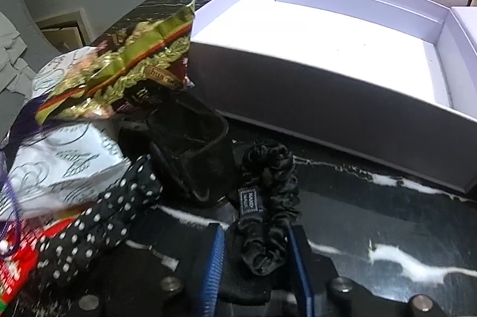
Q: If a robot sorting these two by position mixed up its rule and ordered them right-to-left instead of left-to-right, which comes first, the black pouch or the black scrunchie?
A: the black scrunchie
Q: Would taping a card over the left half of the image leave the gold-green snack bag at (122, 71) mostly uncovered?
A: no
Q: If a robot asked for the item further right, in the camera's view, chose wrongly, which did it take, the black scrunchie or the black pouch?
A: the black pouch
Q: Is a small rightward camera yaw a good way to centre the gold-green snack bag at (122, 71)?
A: no
